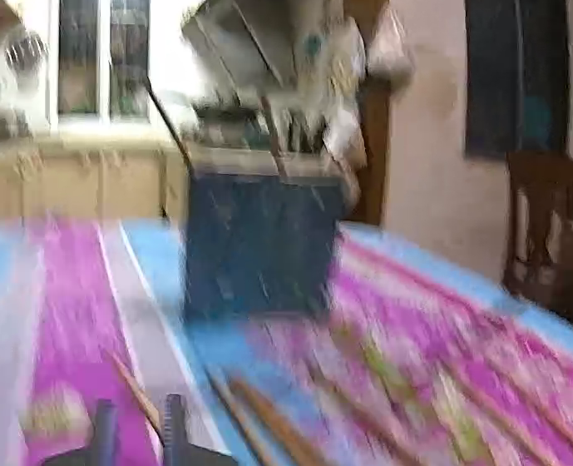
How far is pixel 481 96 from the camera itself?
196.5 cm

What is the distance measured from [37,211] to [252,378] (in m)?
2.690

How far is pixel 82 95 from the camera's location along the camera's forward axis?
345.7cm

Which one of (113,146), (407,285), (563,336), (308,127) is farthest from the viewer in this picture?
(113,146)

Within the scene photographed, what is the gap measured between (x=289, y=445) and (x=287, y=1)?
254.8 centimetres

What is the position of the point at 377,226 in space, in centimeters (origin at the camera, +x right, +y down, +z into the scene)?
(32.8, -2.5, 180.9)

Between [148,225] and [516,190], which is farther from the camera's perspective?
[516,190]

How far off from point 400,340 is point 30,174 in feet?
8.484

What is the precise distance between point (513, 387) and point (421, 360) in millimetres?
87

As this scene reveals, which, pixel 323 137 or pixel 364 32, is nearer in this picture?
pixel 364 32

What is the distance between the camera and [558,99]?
7.325 ft

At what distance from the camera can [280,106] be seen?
2.628 m

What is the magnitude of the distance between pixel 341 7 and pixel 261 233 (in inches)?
70.90

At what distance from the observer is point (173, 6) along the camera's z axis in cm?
352.7

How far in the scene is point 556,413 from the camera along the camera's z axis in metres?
0.352

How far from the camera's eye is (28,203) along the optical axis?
243.3cm

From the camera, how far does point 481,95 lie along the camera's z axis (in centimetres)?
196.7

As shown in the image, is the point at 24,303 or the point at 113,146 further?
the point at 113,146

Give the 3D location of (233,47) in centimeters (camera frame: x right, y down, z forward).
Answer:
(-25.6, -105.9, 279.7)

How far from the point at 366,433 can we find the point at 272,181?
0.213 meters

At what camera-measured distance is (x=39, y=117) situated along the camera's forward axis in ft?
10.650

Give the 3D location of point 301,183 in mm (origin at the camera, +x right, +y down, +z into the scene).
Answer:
(13, -41, 434)

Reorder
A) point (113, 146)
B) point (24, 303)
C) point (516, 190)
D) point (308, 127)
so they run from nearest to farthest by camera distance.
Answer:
point (24, 303), point (516, 190), point (308, 127), point (113, 146)
